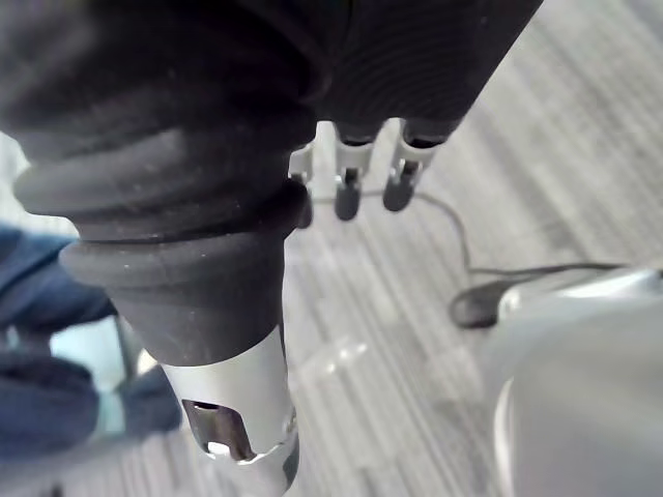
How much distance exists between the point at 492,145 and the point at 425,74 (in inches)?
22.68

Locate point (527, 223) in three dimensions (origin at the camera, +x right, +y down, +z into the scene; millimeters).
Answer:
(339, -66, 520)

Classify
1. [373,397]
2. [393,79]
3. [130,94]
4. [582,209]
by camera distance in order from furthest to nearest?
[373,397] → [582,209] → [393,79] → [130,94]

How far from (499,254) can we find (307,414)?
491mm

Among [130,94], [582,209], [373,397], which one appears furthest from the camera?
[373,397]

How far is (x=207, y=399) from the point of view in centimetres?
6.9

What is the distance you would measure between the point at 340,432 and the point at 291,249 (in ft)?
1.29

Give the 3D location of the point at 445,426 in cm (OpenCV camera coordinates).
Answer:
(21.2, 28.3, 54.5)

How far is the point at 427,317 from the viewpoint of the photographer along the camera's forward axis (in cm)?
57.3

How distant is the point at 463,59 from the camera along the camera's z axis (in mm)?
74

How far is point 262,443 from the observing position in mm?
78

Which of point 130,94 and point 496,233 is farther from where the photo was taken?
point 496,233

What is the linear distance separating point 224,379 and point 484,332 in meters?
0.55

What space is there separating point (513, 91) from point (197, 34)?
0.68m

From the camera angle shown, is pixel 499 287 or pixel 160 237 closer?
pixel 160 237

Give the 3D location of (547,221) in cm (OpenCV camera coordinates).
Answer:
(36.3, -6.8, 50.8)

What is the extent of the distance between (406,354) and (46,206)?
0.60 meters

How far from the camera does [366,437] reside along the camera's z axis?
60.4 cm

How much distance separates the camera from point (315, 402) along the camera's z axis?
656 millimetres

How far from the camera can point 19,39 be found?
0.128 feet

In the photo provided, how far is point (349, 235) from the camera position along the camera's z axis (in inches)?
25.74

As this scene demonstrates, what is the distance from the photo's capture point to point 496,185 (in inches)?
21.54

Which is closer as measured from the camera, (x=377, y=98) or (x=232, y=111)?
(x=232, y=111)
